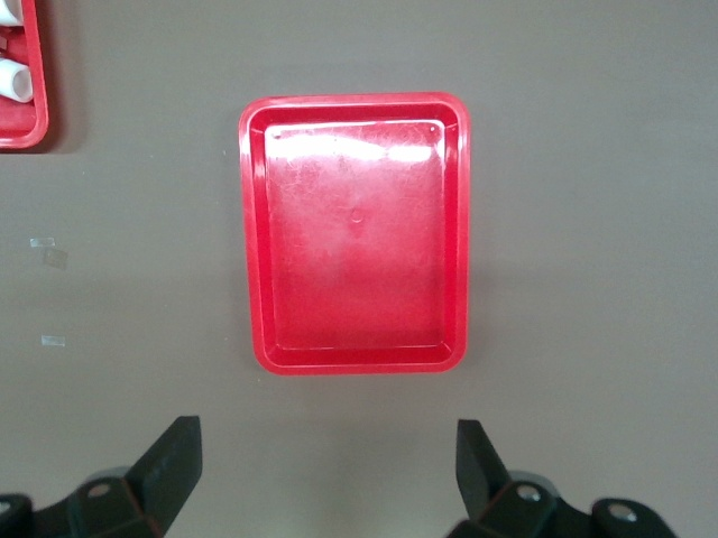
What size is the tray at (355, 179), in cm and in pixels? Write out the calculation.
Physical size ≈ 32.8 cm
Edges: (353, 95), (359, 372)
Size in the image = √((359 - 353)² + (372 - 95)²) = 277 px
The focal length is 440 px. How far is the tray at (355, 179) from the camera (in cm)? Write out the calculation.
Depth = focal length × physical size / size in the image = 440 × 32.8 / 277 = 52.1 cm
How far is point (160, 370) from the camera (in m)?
0.578
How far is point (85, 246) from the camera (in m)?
0.551
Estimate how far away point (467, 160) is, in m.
0.497
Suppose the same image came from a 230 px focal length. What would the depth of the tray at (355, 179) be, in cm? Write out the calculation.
Depth = focal length × physical size / size in the image = 230 × 32.8 / 277 = 27.2 cm
